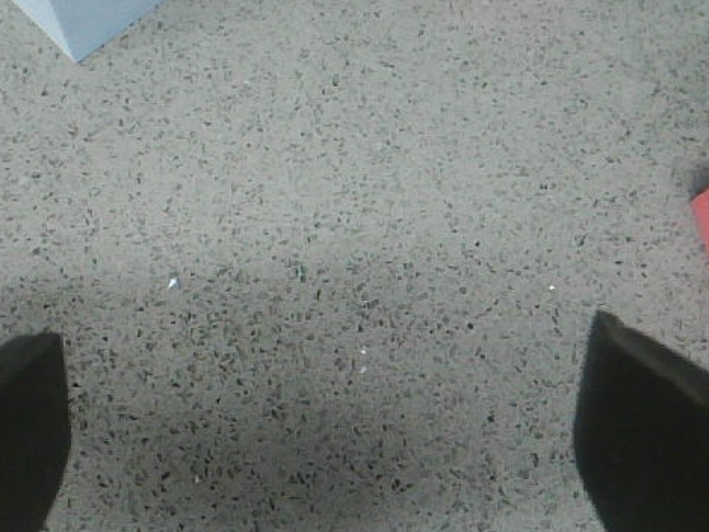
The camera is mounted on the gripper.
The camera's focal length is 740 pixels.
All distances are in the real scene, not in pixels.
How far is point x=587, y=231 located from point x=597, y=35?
0.093 metres
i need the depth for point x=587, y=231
0.297 metres
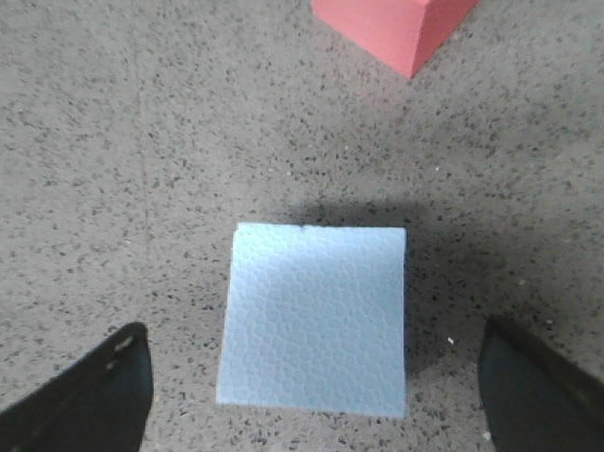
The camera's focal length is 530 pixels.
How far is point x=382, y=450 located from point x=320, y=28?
0.198 metres
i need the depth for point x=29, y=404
0.084 metres
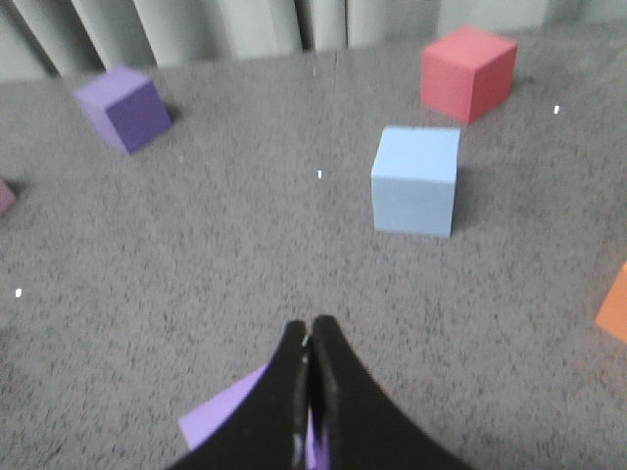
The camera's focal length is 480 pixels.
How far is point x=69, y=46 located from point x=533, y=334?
0.653 metres
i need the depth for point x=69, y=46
0.651 metres
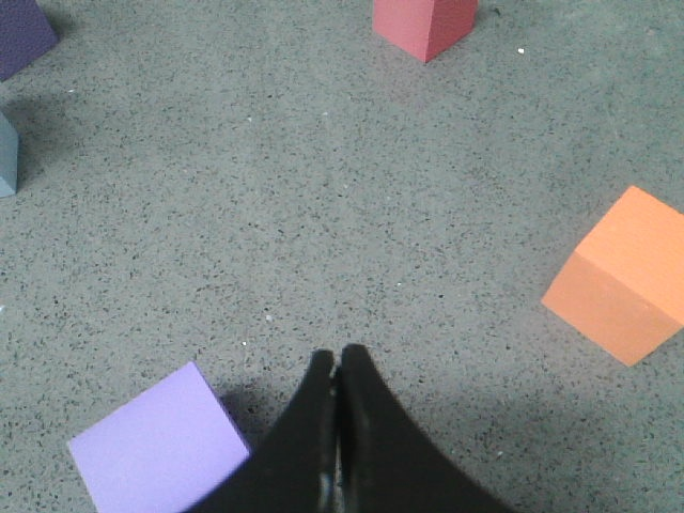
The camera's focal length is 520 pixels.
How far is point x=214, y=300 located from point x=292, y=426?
0.256 metres
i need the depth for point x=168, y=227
0.357 metres
